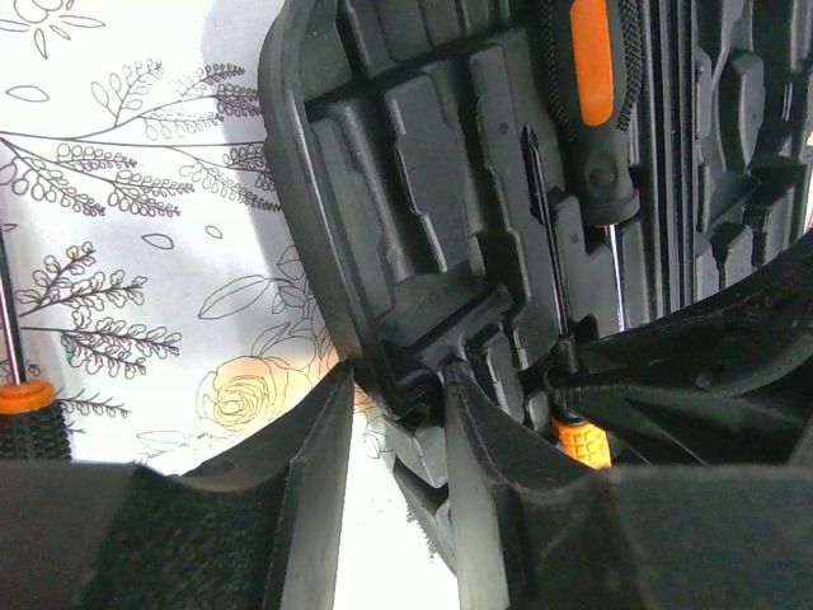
I'm aiming for the orange-and-black handle located at (591, 37): left or right from here? Answer in JSON.
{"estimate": "right"}
Please say if the small screwdriver located at (32, 420) is on the left or right of the tool. Answer in JSON.
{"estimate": "left"}
How much distance separates the camera from the small screwdriver located at (32, 420), in inches? Answer in JSON.
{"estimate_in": 3.9}
Need depth of the orange-and-black handle located at (591, 37) from the camera. Answer in inches. Answer in JSON.
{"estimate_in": 5.6}
